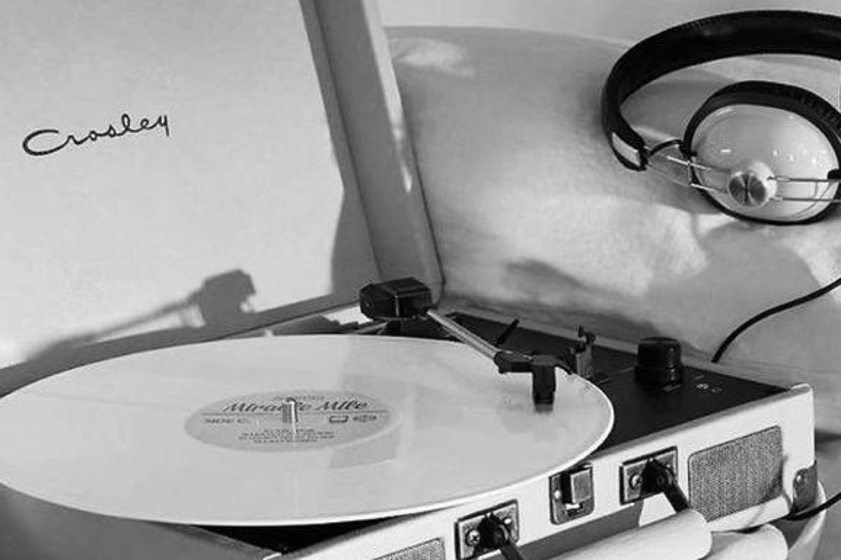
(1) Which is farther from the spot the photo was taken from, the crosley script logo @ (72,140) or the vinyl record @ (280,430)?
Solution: the crosley script logo
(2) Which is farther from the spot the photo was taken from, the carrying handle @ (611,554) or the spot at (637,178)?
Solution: the spot at (637,178)
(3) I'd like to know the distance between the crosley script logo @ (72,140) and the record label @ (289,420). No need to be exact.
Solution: 0.3 m
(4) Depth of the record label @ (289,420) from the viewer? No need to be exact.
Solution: 1.3 m
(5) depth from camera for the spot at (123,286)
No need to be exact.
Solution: 1.5 m
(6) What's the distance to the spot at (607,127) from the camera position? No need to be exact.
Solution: 1.5 m
